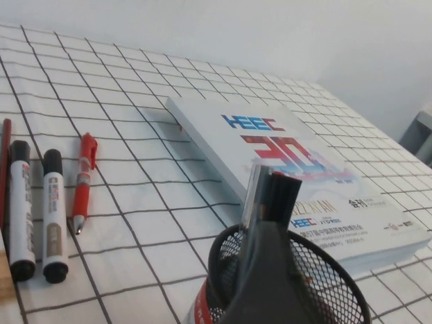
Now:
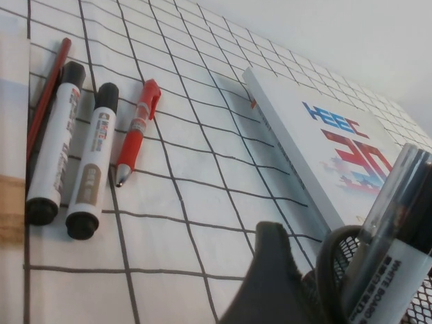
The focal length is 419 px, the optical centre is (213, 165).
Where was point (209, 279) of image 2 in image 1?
[164, 286]
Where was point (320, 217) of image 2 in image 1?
hidden
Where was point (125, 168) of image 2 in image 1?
[79, 218]
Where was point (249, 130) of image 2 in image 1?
[181, 152]
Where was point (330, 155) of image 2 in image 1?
[250, 156]
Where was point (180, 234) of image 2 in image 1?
[135, 257]
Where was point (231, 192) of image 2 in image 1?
[172, 211]
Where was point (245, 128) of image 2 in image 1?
[177, 151]
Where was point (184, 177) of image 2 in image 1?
[131, 210]
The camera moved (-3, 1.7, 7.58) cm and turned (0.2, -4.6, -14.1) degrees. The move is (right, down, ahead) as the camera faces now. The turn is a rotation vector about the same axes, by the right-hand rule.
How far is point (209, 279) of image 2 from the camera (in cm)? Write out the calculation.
In image 1: (164, 286)
Lens distortion: small
Without the rotation = (164, 286) rotated by (-0.2, 4.6, 14.1) degrees = (170, 275)
Parallax in x = 170 − 209 = -39 px
Pixels from centre = 170 − 213 = -43 px
Depth = (focal length × move right − pixels from centre × move ahead) / parallax = (419 × (-3) − (-43) × 7.58) / (-39) = (-1257 − (-325.94)) / (-39) = -931.06 / (-39) = 23.9 cm
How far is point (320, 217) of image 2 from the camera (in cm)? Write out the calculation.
In image 1: hidden, so can't triangulate
Estimated depth ≈ 33.8 cm
